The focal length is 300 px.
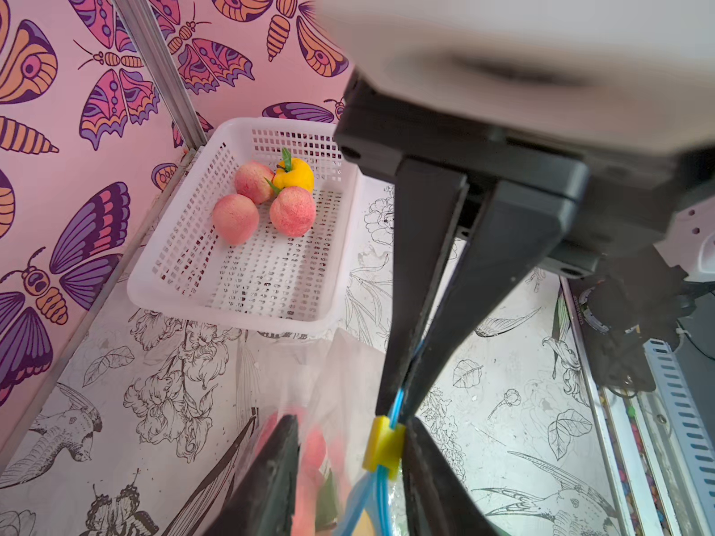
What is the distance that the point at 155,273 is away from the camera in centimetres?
38.2

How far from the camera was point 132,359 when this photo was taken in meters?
0.41

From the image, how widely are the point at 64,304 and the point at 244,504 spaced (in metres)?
0.55

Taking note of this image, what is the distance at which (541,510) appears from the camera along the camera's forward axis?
343 mm

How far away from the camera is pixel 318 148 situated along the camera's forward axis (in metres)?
0.54

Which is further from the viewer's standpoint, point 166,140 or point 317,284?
point 166,140

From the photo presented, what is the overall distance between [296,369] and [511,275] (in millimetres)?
378

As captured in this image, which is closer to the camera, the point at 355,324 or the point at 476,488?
the point at 476,488

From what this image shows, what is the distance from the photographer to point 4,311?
0.36 m

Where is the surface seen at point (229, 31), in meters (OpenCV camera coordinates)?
(-0.218, -0.376, 0.497)

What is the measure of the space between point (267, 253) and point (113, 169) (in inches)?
11.26

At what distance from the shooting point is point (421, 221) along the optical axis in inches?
3.52

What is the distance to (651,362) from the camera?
1.396 feet

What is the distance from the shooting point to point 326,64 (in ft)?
1.71

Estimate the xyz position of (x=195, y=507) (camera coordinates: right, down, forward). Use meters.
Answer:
(-0.181, 0.250, 0.335)

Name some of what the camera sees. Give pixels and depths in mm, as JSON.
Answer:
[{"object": "white basket", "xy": [179, 260], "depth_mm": 423}]

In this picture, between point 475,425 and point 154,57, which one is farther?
point 154,57

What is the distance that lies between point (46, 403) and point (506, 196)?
56.6 cm
